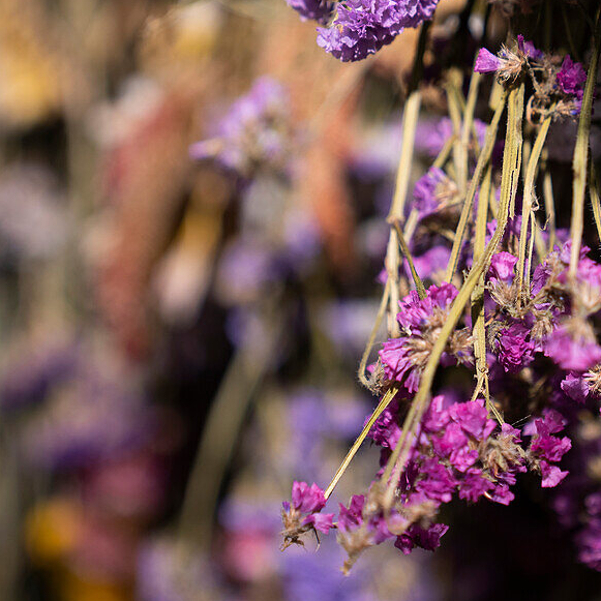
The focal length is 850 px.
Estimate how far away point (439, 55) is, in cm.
28.0
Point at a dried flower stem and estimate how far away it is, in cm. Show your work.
Location: (456, 305)
Opposite edges: (384, 510), (524, 86)
Size in the image = sqrt((524 - 384)^2 + (510 - 86)^2) = 447 px
Real size: about 10.6 cm
Depth = focal length * real size / size in the image = 850 * 10.6 / 447 = 20.2 cm
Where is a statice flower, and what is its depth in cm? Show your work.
Location: (447, 472)
Opposite edges: (286, 540), (561, 415)
Size in the image = sqrt((561 - 286)^2 + (540 - 415)^2) = 302 px
Real size: about 7.3 cm
Depth = focal length * real size / size in the image = 850 * 7.3 / 302 = 20.5 cm
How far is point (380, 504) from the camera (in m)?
0.20
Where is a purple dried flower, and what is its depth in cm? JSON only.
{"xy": [382, 11], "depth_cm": 22.7}
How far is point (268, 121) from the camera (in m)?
0.33
